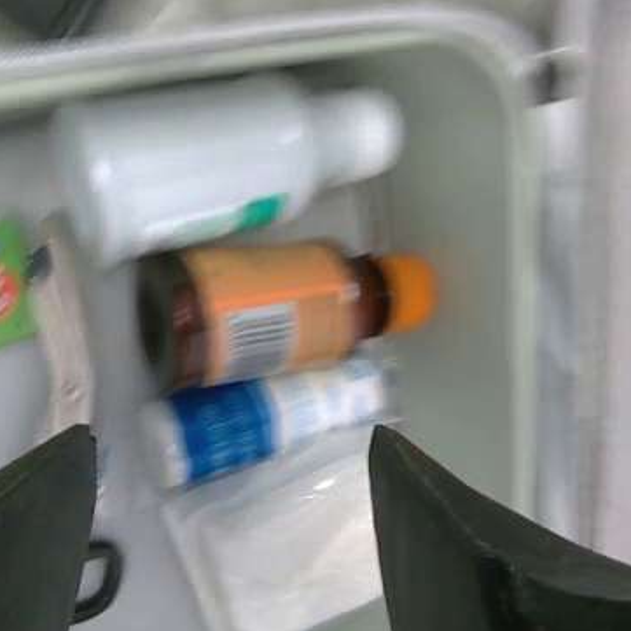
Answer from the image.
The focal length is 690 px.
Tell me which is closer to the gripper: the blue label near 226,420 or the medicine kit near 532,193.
The blue label

